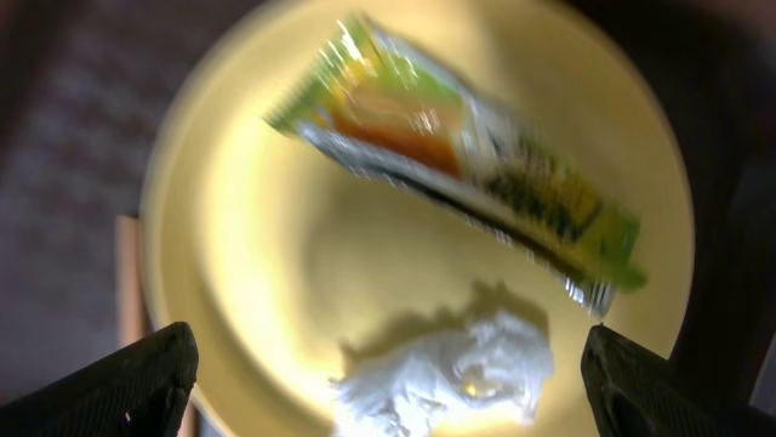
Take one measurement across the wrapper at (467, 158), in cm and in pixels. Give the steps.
True size ≈ 13.4 cm
Endpoints: (312, 68), (629, 253)
Apparent size = sqrt((629 - 312)^2 + (253 - 68)^2) = 367 px
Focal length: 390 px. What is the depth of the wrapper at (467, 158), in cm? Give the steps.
Distance from the camera = focal length * true size / apparent size = 390 * 13.4 / 367 = 14.2 cm
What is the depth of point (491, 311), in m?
0.150
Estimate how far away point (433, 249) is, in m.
0.153
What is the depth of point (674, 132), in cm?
15.9
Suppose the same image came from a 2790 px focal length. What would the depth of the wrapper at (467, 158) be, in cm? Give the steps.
Distance from the camera = focal length * true size / apparent size = 2790 * 13.4 / 367 = 101.9 cm
